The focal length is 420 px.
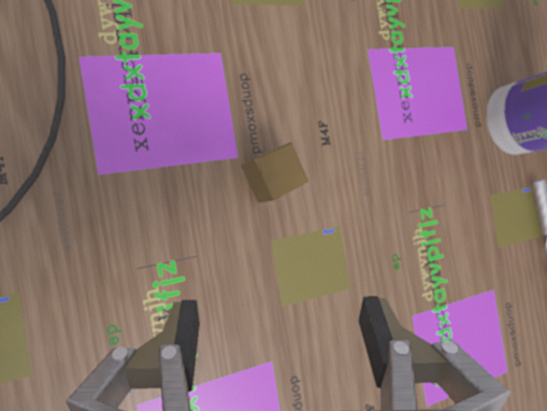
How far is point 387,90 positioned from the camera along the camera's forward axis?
295 mm

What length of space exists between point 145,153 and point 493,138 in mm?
264

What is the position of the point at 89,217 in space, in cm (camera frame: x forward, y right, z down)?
(21.3, -9.5, 0.7)

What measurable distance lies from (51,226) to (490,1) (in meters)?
0.359

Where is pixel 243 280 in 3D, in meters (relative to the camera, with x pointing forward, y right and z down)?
(0.245, -0.018, 0.044)

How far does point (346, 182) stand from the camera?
0.277 m

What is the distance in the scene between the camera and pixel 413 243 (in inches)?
11.69

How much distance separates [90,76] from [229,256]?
0.405 ft

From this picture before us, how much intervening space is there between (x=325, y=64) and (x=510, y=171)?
0.179 m

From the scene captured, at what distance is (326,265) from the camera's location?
26.8 centimetres

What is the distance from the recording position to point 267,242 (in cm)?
25.2

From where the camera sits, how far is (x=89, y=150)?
214mm

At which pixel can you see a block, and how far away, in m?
[274,173], 0.229 m

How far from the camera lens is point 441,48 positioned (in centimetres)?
31.7

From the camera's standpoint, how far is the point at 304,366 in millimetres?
258
